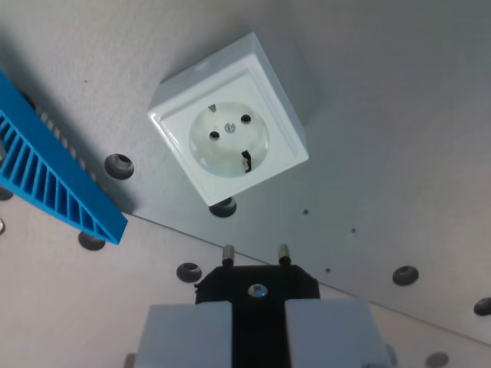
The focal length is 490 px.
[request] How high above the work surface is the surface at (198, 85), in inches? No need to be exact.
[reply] 2
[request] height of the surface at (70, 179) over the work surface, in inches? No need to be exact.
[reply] 1
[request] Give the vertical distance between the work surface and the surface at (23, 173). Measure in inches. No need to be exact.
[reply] 1
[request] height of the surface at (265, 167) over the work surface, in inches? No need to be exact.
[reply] 2
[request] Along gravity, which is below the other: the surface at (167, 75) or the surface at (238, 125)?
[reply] surface at (167, 75)
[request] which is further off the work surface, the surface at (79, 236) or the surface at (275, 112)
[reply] surface at (275, 112)
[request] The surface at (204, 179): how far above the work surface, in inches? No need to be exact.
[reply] 2
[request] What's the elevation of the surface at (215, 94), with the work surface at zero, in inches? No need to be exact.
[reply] 2
